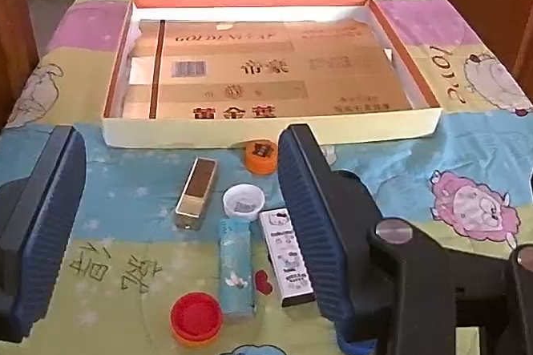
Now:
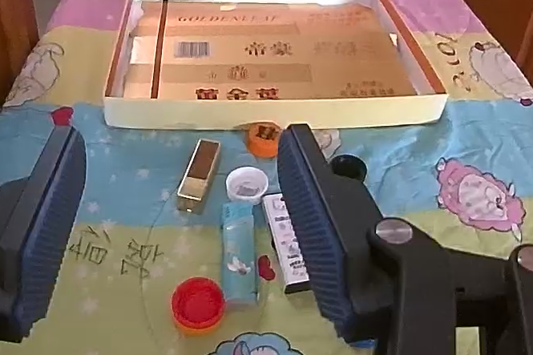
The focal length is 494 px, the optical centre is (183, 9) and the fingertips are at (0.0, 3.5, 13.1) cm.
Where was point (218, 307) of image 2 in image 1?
[216, 320]
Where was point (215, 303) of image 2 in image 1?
[213, 316]
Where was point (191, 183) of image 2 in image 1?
[188, 201]
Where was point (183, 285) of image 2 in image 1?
[182, 299]
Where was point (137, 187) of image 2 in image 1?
[135, 204]
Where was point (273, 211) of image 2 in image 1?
[270, 226]
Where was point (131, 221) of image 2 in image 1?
[129, 237]
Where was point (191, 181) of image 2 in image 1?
[188, 199]
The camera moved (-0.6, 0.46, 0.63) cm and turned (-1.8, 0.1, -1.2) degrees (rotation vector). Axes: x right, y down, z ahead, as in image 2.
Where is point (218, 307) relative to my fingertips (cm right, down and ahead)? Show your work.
Same point in image 1: (216, 320)
Lens distortion: too large to triangulate
Estimated depth: about 24.6 cm
Right of the camera: about 2.0 cm
Down from the camera: about 17.1 cm
Offset = (right, down, depth) - fingertips = (2.0, 17.1, 24.6) - (0.0, 3.5, 13.1) = (2.0, 13.6, 11.5) cm
Between the fingers? no
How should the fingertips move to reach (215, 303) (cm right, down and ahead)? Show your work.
Same point in image 1: (213, 316)
Lens distortion: too large to triangulate
Estimated depth: about 24.7 cm
Right of the camera: about 1.8 cm
Down from the camera: about 16.9 cm
Offset = (right, down, depth) - fingertips = (1.8, 16.9, 24.7) - (0.0, 3.5, 13.1) = (1.8, 13.4, 11.6) cm
Between the fingers? no
